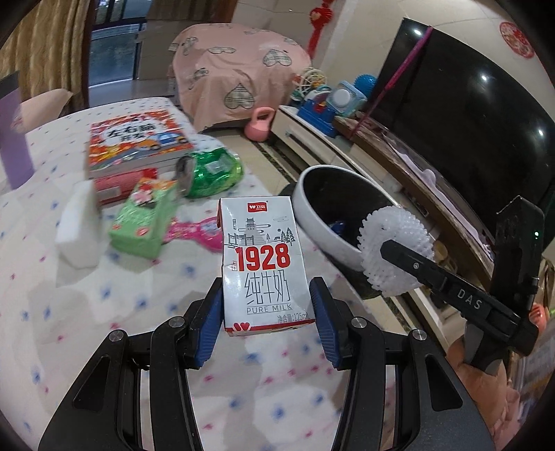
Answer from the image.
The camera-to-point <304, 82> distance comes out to 1164 mm.
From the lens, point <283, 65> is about 1122 mm away.
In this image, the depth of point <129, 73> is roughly 2146 mm.
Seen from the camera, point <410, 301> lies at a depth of 818 mm.
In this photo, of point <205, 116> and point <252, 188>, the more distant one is point <205, 116>.
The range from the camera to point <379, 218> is 161 mm.
